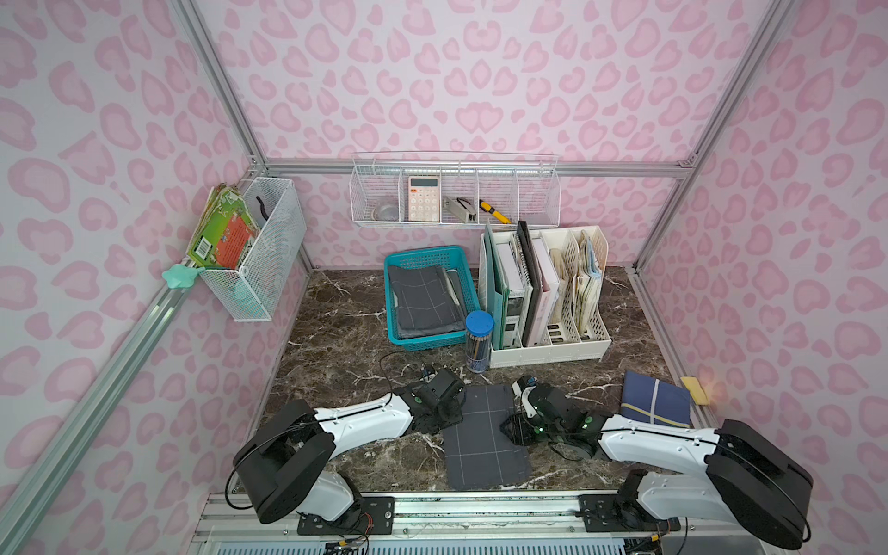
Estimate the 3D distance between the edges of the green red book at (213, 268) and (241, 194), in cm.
17.0
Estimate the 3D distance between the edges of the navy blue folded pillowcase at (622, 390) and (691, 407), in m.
0.170
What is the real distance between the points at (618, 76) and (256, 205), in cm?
95.7
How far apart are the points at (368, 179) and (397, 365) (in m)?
0.534
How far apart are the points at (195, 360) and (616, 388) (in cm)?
102.1
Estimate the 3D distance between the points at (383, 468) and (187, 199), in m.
0.732
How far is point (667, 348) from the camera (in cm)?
103.3
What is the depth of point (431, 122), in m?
0.901
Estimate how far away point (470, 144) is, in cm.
94.5
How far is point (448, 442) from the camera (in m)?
0.839
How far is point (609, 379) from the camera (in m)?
0.955
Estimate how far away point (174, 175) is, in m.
0.701
